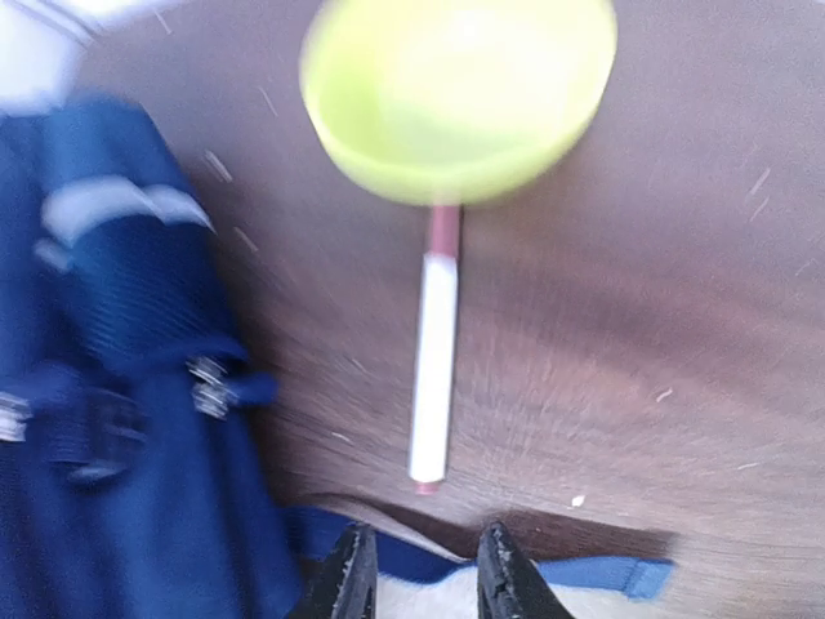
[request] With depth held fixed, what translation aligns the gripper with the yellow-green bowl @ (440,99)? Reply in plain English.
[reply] 0.7 centimetres to the right and 9.9 centimetres up to line up with the yellow-green bowl @ (440,99).
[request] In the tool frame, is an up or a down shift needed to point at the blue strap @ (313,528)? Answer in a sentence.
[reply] For pointing at the blue strap @ (313,528), the required vertical shift in gripper coordinates is down.
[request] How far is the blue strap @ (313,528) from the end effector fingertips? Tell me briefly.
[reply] Around 10.9 centimetres, I'd say.
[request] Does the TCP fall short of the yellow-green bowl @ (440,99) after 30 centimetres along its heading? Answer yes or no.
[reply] no
